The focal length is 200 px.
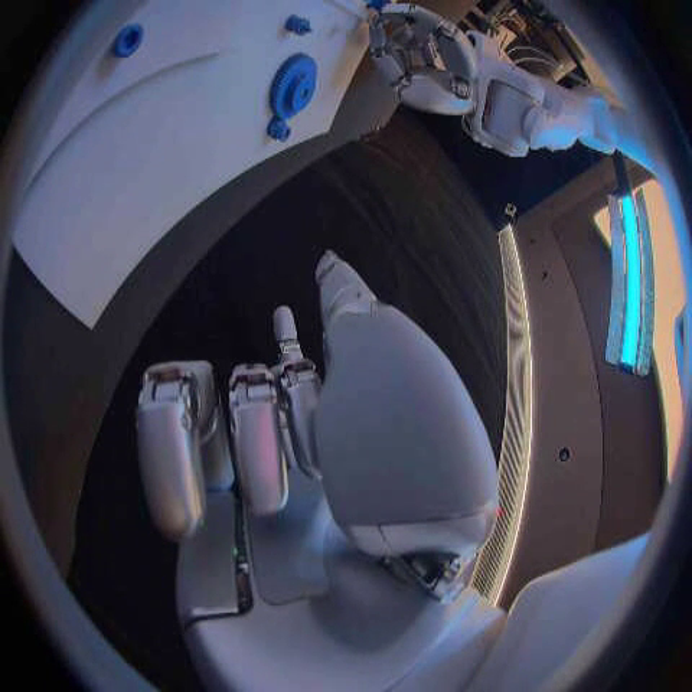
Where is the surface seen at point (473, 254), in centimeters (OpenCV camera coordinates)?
(115.1, -62.8, 137.9)

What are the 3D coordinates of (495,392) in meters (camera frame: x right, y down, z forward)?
(1.194, 0.297, 1.203)

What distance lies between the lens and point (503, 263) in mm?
1860

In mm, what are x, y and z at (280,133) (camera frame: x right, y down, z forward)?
(-63, -177, 151)

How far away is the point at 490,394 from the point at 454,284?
712mm

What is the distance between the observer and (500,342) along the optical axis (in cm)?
139.3

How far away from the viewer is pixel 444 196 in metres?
1.321

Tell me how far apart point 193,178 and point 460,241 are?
1.684 metres

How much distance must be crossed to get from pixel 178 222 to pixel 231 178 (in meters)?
0.067

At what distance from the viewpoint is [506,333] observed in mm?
1525

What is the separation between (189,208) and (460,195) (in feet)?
7.541

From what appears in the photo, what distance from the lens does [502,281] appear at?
174.8 cm

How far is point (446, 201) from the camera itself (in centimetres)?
131.8

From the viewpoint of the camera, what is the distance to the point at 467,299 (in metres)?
1.161

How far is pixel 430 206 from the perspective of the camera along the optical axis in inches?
45.02

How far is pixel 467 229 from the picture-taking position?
4.692ft
